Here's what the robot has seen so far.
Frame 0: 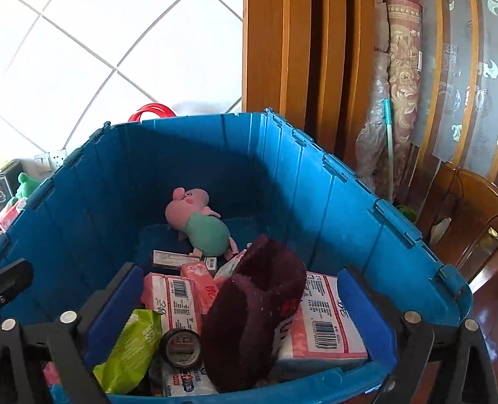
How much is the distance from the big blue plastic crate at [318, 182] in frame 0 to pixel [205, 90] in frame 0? The Euclidean distance from the big blue plastic crate at [318, 182] in frame 0 to pixel [205, 90] in frame 0 measures 63.6 centimeters.
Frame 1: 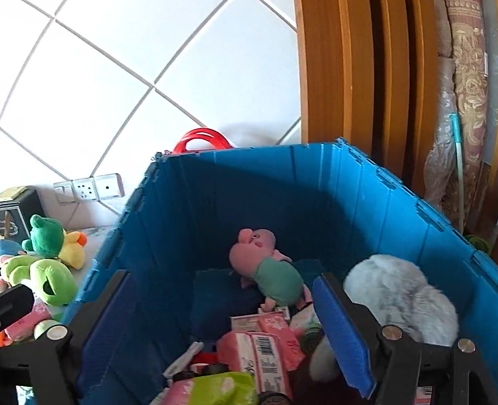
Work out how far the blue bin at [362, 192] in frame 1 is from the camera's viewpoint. Measured from the camera, the blue bin at [362, 192] in frame 1 is 48.5 centimeters away.
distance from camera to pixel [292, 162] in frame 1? Pixel [292, 162] in frame 1 appears at a camera distance of 61.0 centimeters.
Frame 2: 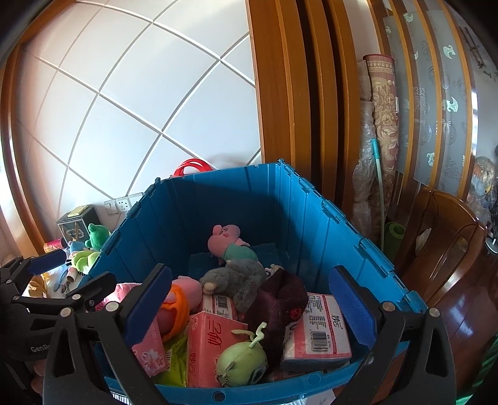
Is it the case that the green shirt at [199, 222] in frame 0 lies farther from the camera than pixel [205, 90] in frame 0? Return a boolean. False
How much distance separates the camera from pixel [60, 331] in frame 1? The depth at pixel [60, 331] in frame 1 is 6.6 centimeters.
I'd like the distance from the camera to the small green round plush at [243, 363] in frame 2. The small green round plush at [243, 363] in frame 2 lies at roughly 16.0 centimeters from the camera.
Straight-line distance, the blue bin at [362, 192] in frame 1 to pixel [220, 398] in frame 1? As the crow flies, the blue bin at [362, 192] in frame 1 to pixel [220, 398] in frame 1 is 40.1 centimeters.
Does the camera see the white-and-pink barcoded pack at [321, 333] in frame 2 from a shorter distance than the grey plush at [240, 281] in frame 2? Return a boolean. True
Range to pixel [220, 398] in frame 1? The image puts pixel [220, 398] in frame 1 at a depth of 22.6 centimeters.
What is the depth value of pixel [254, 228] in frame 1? Looking through the camera, pixel [254, 228] in frame 1 is about 66.1 centimeters away.
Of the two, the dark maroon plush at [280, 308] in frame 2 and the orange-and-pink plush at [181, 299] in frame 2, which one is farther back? From the camera's viewpoint, the farther of the dark maroon plush at [280, 308] in frame 2 and the orange-and-pink plush at [181, 299] in frame 2 is the orange-and-pink plush.
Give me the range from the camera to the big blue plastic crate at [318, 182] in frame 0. The big blue plastic crate at [318, 182] in frame 0 sits 33.4 centimeters from the camera.
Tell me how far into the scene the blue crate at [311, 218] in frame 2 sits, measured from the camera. The blue crate at [311, 218] in frame 2 is at a depth of 36.5 centimeters.
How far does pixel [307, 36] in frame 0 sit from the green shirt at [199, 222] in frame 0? The segment joining the green shirt at [199, 222] in frame 0 and pixel [307, 36] in frame 0 has a length of 65.4 centimeters.
